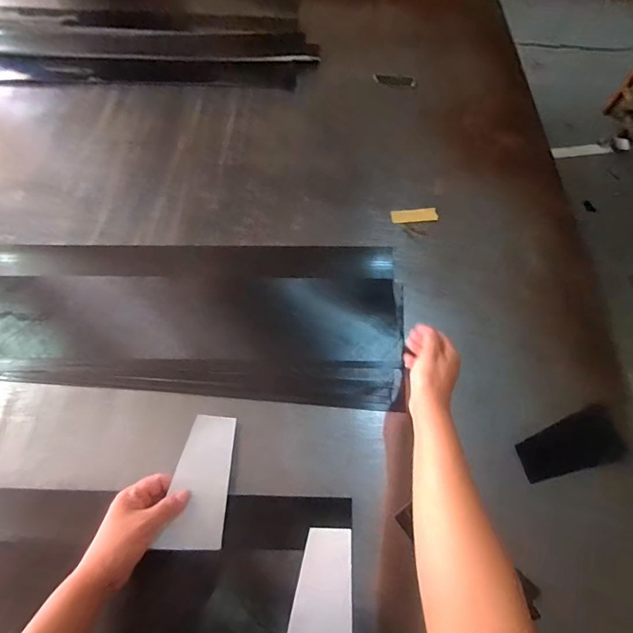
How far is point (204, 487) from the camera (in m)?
0.457
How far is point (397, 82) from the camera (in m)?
0.871
